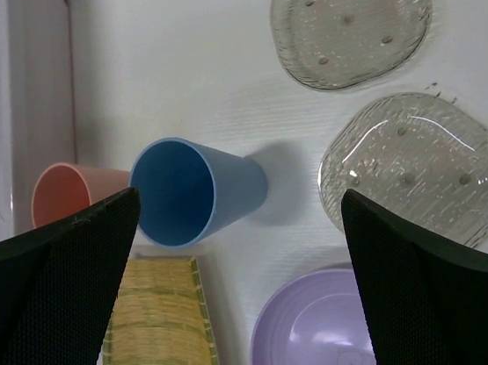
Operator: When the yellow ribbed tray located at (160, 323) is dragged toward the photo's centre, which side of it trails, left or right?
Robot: left
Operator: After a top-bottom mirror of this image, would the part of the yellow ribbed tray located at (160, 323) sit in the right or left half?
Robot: left
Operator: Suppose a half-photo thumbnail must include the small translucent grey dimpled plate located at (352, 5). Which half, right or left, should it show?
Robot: right
